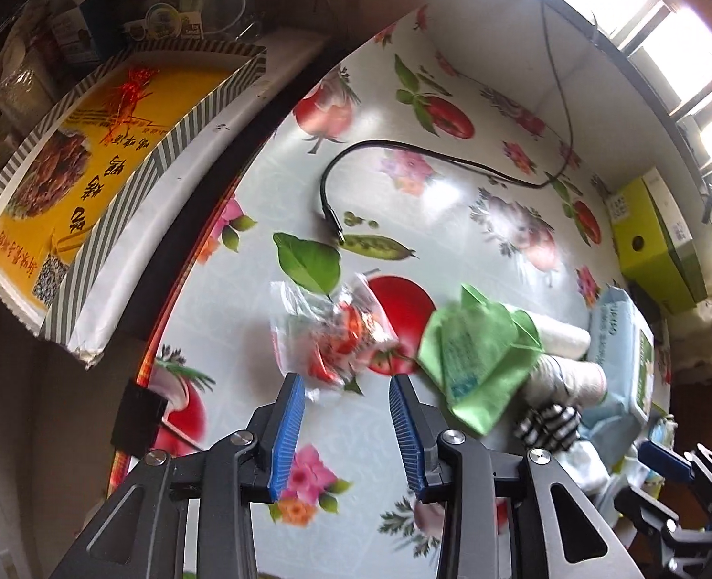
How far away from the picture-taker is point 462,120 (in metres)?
0.292

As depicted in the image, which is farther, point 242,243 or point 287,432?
point 242,243

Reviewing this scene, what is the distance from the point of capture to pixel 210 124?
0.215 m

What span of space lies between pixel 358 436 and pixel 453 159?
0.256m

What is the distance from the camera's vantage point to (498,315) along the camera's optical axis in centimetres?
18.0

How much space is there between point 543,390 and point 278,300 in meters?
0.188

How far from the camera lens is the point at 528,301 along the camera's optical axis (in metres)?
0.231

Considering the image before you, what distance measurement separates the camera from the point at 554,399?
0.538 ft

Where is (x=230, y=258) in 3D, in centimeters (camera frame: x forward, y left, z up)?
(17.4, 7.9, 2.0)

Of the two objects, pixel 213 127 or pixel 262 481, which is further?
pixel 213 127

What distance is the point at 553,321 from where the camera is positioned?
193mm

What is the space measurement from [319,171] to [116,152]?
19.4 cm

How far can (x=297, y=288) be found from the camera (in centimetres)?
17.1

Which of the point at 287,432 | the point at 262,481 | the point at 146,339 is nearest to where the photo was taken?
the point at 262,481

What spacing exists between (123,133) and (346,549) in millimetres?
396

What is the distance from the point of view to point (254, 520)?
0.435 feet

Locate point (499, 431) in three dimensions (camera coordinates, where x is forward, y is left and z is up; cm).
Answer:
(18.8, -11.2, -10.7)

